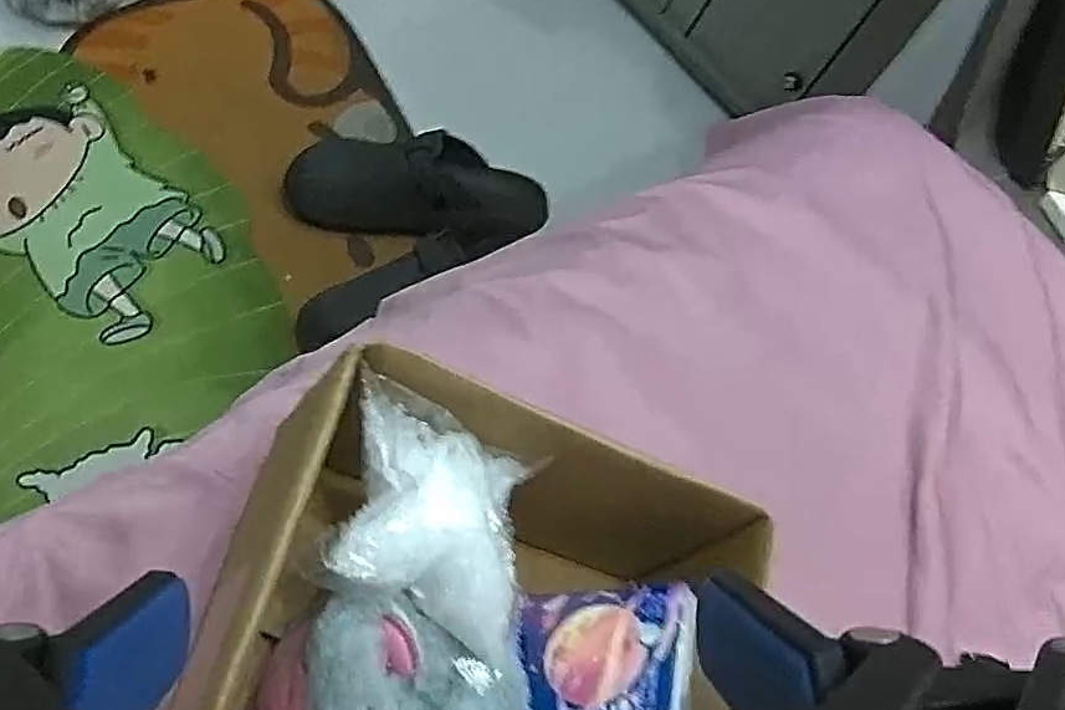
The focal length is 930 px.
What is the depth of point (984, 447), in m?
0.464
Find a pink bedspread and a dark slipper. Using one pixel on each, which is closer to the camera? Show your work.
Pink bedspread: at (825, 323), depth ≈ 47.3 cm
Dark slipper: at (425, 183), depth ≈ 97.0 cm
Compare the depths: 47.3 < 97.0
Answer: pink bedspread
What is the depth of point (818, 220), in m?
0.509
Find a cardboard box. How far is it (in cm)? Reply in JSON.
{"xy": [597, 520], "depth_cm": 32.8}
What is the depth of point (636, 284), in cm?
45.0
